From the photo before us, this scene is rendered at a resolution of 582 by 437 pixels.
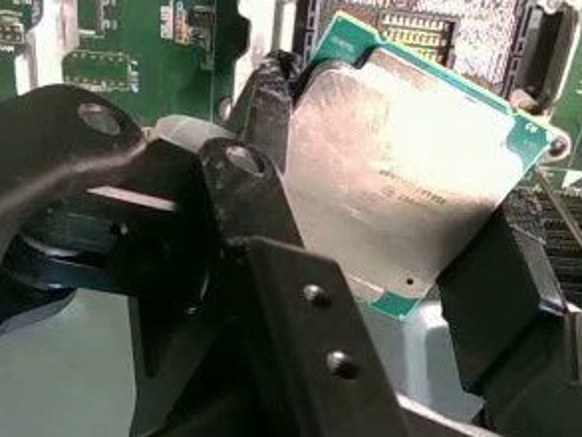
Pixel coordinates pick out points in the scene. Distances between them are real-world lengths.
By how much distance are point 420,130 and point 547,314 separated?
39 millimetres

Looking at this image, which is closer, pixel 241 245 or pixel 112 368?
pixel 241 245

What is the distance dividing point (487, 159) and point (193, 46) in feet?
0.350

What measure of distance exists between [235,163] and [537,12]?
12.3 cm

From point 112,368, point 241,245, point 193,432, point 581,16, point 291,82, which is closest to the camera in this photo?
point 193,432

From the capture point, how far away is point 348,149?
139 mm

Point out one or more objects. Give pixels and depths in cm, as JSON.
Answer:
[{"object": "cpu", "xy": [410, 142], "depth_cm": 13.8}]

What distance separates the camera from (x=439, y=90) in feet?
0.443

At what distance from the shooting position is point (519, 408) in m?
0.113

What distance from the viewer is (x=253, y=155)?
12.0 cm

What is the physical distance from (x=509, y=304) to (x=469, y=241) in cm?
2.0

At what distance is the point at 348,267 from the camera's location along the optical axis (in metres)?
0.149

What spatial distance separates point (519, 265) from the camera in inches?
5.12

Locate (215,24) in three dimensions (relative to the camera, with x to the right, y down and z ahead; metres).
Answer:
(-0.020, -0.052, 0.213)

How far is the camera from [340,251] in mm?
148

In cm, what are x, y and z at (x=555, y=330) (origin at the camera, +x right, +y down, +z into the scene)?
(4.1, 1.7, 11.9)

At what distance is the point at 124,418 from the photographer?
216mm

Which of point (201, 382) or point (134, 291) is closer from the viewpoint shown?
point (201, 382)
